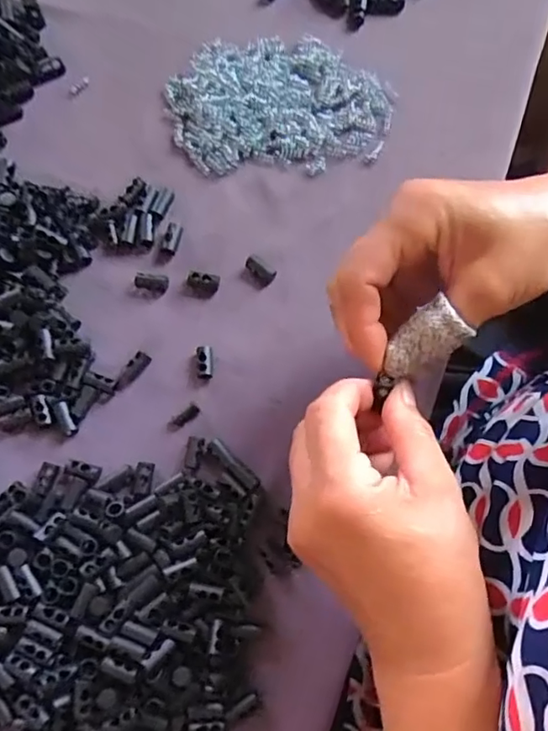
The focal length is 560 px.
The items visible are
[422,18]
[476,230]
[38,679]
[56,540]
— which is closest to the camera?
[476,230]

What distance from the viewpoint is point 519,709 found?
17.5cm

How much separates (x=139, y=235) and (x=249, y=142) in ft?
0.304

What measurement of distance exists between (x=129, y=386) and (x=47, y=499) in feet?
0.251

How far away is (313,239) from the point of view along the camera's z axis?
363mm

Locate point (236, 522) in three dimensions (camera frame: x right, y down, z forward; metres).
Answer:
(-0.020, 0.086, 0.300)

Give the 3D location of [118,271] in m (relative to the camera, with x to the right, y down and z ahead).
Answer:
(-0.092, -0.055, 0.363)

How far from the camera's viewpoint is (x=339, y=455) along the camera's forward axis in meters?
0.217

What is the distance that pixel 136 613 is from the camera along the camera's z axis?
0.284 meters

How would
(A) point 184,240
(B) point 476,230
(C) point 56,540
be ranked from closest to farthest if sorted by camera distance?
(B) point 476,230
(C) point 56,540
(A) point 184,240

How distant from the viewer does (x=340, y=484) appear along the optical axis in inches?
8.12

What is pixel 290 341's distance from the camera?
33.7cm

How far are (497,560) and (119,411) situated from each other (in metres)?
0.223

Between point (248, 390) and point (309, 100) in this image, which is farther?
point (309, 100)

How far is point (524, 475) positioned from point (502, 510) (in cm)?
2.2

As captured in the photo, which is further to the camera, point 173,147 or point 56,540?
point 173,147

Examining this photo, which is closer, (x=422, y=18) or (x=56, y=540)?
(x=56, y=540)

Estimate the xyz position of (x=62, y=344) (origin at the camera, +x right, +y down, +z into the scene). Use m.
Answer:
(-0.116, -0.010, 0.331)

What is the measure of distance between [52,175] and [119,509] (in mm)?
213

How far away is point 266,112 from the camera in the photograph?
0.383 meters

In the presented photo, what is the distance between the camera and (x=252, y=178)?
0.376 metres

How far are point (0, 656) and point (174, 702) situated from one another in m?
0.090

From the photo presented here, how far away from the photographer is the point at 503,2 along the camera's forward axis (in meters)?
0.426
